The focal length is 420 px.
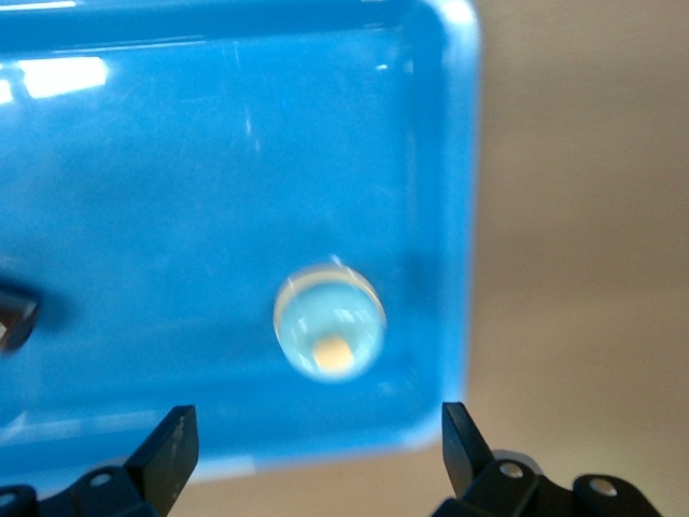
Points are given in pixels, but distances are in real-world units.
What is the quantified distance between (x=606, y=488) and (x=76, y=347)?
0.894 ft

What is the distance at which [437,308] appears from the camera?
233 mm

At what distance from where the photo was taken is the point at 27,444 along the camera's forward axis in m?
0.263

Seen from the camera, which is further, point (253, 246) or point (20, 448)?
point (20, 448)

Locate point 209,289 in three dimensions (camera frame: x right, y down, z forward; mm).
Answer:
(-81, 17, 245)

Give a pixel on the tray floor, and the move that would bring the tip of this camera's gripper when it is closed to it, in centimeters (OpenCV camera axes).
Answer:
(162, 195), offset (-8.8, -9.4, 5.8)

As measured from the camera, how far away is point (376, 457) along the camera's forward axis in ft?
1.027

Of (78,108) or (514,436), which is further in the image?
(514,436)

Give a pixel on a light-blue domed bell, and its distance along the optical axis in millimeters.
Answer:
(327, 323), 218 millimeters

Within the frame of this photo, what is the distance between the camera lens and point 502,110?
22.5cm

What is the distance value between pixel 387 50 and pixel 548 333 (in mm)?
211

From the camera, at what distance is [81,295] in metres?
0.239

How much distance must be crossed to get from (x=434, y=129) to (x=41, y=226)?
0.696 feet

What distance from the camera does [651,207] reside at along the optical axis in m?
0.257

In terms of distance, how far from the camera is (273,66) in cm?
20.3

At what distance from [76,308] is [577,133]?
30.6cm

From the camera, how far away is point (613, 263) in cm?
26.9

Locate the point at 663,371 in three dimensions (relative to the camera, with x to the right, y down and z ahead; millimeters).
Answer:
(238, 83, 310)

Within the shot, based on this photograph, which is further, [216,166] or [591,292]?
[591,292]
